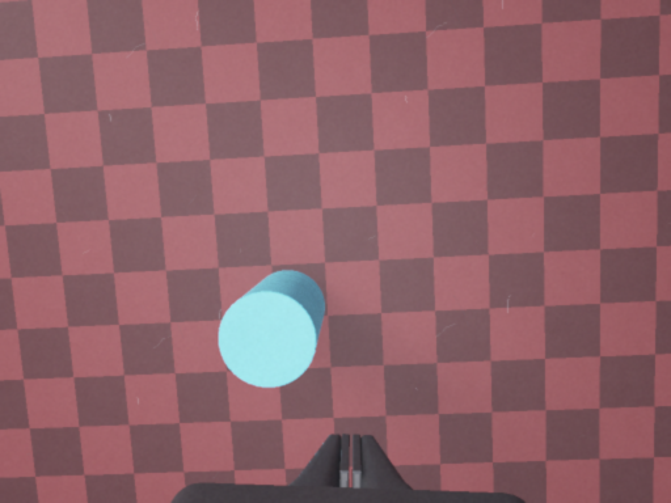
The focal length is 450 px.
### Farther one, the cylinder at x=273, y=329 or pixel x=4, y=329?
Pixel x=4, y=329.

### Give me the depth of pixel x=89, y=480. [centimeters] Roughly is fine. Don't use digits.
Thirty-five centimetres.

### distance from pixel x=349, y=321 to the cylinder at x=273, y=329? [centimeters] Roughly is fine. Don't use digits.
Ten centimetres.

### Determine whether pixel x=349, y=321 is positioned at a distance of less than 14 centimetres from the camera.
No.

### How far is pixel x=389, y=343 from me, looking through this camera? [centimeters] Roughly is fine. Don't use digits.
Thirty-three centimetres.

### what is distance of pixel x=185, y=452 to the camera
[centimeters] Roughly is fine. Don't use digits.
Thirty-five centimetres.

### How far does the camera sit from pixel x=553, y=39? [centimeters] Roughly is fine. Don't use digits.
Thirty-one centimetres.

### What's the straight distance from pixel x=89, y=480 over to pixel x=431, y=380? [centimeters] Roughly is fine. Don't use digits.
Twenty-eight centimetres.

